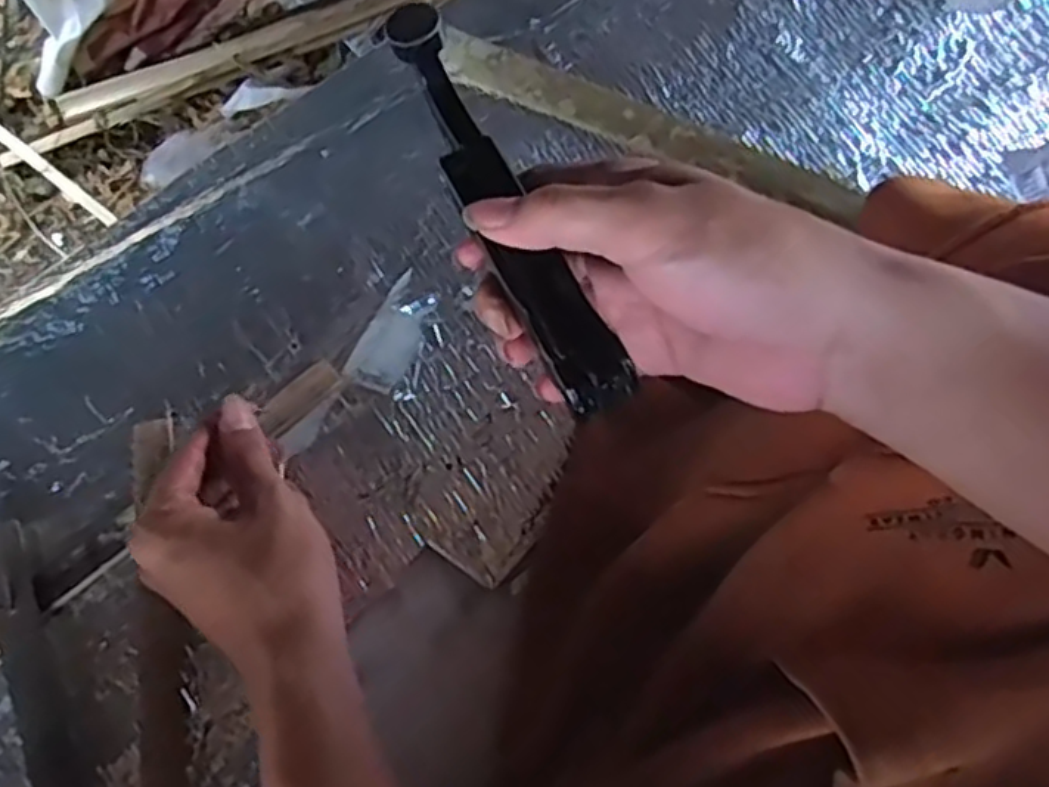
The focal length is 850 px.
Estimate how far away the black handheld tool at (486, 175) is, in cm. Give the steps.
Edges: (394, 12), (611, 405)
Real size across the line of sight ≈ 14.9 cm
Apparent size = √((611 - 394)² + (405 - 12)²) = 449 px
Distance from the camera = focal length · real size / apparent size = 850 · 14.9 / 449 = 28.2 cm
